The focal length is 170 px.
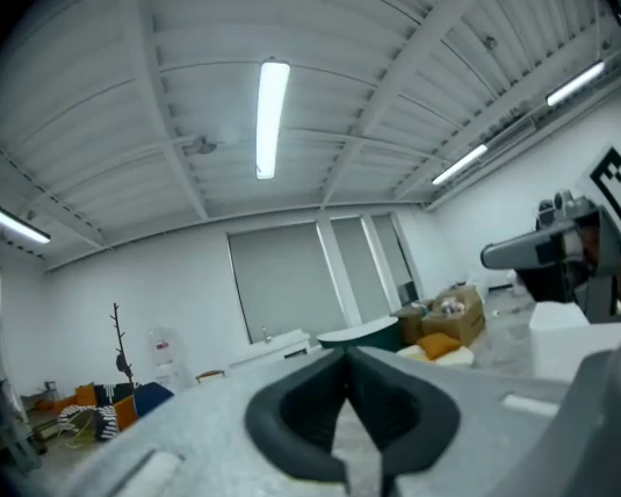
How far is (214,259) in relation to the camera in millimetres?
2615

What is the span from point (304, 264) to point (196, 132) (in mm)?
2349

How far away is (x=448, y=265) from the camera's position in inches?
146.60

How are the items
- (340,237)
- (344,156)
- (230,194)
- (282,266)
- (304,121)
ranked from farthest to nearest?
(340,237) > (282,266) > (230,194) > (344,156) > (304,121)

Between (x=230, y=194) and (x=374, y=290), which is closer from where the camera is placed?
(x=230, y=194)

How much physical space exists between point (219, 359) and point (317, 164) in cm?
308.0

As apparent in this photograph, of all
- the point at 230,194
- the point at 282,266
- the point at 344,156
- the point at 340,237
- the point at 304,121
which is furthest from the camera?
the point at 340,237

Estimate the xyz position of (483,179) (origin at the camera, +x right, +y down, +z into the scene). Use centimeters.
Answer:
(386.6, -170.2, 276.9)

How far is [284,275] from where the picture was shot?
113.82 inches

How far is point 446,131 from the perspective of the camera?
197.1cm

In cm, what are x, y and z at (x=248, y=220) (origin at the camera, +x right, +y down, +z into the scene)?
(-104.5, -48.5, 296.8)

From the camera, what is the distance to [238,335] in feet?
7.693

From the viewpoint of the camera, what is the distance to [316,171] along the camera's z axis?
8.293 feet

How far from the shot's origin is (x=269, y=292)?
9.009ft

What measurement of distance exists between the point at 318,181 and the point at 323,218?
30.32 inches

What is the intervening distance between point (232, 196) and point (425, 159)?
3.335 meters

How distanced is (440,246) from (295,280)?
3816 mm

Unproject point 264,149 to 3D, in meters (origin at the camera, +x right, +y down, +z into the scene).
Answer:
(-0.444, -0.913, 1.530)

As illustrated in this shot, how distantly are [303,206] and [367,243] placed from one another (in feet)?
5.024

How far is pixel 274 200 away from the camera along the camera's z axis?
2866 mm

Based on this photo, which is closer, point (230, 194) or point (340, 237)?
point (230, 194)

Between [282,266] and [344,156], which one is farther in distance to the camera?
[282,266]

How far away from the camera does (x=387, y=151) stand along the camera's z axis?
7.713 ft
